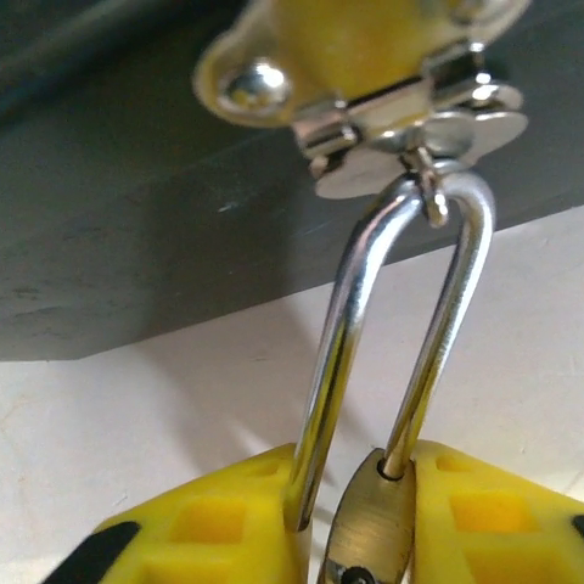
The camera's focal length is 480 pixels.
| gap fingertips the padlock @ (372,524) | 0.7 inches. |
